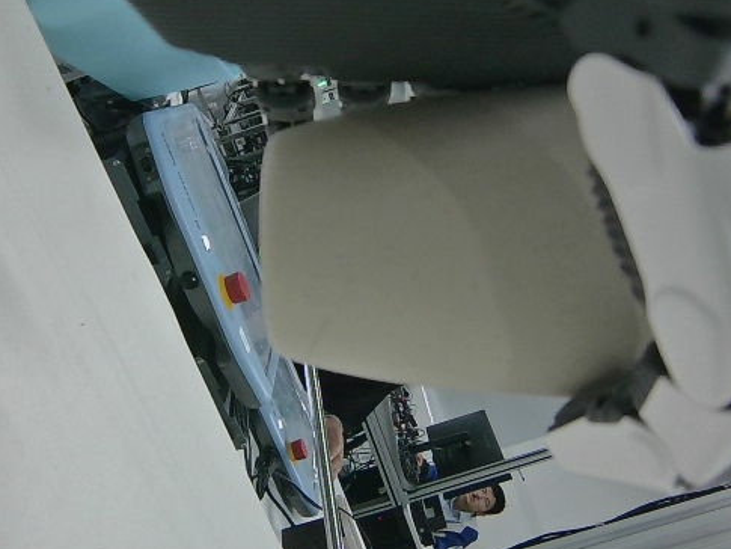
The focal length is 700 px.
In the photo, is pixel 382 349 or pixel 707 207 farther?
pixel 382 349

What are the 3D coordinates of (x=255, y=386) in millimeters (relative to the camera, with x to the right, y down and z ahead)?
(-106, 108, 672)

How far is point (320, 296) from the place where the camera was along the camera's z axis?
123 mm

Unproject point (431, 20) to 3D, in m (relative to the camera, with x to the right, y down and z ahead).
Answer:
(0.008, -0.032, 0.086)

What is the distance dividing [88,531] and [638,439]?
0.31 m

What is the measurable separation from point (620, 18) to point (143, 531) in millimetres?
397

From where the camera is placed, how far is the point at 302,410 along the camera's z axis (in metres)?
1.15

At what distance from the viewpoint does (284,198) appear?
0.406 ft

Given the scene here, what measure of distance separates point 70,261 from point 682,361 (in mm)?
381

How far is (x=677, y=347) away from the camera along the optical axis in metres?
0.09

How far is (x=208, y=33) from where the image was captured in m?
0.09

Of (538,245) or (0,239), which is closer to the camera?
(538,245)

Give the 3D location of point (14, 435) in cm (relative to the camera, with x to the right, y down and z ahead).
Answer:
(-15.3, 7.0, 30.4)

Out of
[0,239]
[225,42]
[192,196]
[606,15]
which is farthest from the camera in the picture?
[192,196]

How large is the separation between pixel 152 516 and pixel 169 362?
12.5 cm

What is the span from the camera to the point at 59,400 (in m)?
0.35

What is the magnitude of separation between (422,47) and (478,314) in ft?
0.14

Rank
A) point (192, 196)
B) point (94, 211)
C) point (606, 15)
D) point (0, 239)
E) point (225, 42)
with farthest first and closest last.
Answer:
1. point (192, 196)
2. point (94, 211)
3. point (0, 239)
4. point (225, 42)
5. point (606, 15)

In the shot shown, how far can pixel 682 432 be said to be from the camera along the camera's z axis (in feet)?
0.31

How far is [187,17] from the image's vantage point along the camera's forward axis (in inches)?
3.44

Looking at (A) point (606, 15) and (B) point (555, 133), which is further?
(B) point (555, 133)

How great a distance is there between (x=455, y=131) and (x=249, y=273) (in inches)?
27.40

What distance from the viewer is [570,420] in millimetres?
116
